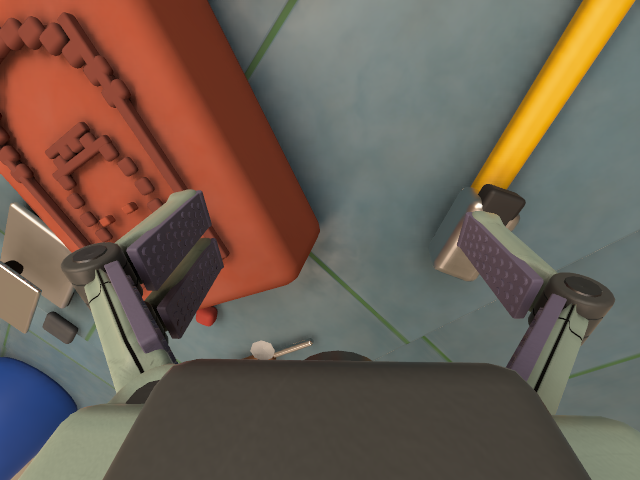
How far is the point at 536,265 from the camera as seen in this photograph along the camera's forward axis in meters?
0.090

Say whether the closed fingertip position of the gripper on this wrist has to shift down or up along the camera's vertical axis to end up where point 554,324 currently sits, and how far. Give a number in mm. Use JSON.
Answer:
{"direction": "down", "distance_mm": 27}

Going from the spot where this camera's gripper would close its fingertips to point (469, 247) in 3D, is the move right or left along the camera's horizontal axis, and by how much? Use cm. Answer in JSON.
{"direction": "right", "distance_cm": 6.0}

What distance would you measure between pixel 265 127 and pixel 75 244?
9.90 inches

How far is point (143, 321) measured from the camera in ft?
0.194

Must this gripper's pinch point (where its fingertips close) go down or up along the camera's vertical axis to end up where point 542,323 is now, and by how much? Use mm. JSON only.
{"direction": "down", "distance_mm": 27}

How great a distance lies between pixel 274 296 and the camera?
0.451 m

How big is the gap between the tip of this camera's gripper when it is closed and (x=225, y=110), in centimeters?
17.5

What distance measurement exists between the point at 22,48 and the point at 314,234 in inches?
11.54

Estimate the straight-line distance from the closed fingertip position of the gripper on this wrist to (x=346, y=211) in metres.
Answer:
0.225

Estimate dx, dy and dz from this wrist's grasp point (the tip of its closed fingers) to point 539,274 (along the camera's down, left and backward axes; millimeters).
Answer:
(17, -66, 43)

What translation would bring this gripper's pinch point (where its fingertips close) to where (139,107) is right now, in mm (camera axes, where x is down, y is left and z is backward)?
(-99, 149, -79)

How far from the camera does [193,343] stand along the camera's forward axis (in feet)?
1.849

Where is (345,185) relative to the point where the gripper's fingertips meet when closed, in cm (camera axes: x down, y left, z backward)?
(-6.3, -2.5, -20.5)

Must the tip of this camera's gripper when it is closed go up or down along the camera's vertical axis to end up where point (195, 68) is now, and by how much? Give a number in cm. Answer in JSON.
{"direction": "up", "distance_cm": 13.2}

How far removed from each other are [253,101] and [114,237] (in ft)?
0.679

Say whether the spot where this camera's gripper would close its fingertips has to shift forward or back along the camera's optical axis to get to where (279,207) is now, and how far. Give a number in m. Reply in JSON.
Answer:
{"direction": "forward", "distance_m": 0.138}

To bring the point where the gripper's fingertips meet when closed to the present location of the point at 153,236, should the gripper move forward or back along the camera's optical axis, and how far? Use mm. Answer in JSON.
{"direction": "back", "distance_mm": 41}

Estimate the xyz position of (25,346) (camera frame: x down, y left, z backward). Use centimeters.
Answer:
(33.9, 93.7, -85.6)

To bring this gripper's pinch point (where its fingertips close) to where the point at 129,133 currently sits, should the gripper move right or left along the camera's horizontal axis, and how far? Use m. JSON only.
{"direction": "left", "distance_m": 0.166}
